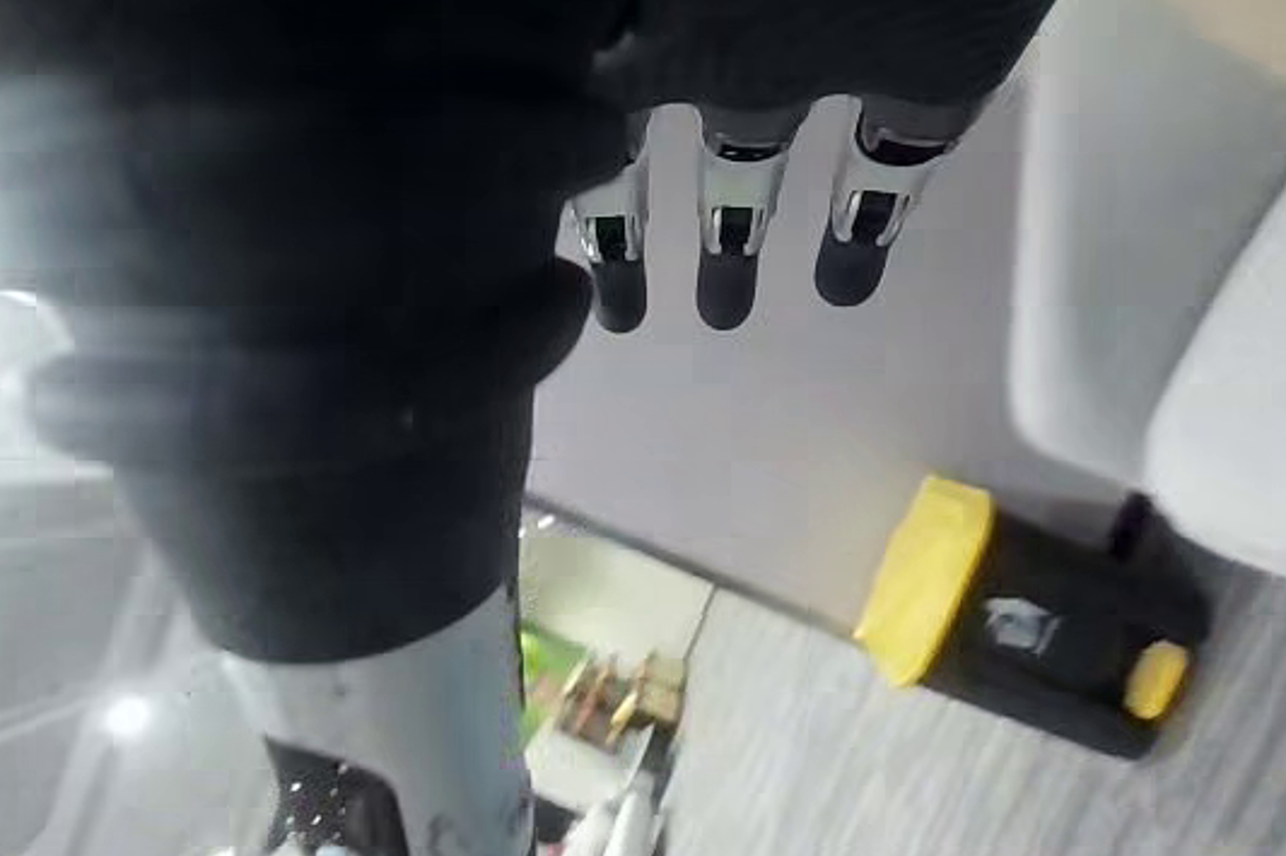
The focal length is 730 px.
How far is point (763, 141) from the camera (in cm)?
10.1
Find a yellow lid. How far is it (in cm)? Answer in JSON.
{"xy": [934, 548], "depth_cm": 124.4}
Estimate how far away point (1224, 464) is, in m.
0.657
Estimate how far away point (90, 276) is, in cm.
4.2
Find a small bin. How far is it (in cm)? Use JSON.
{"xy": [995, 613], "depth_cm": 111.4}
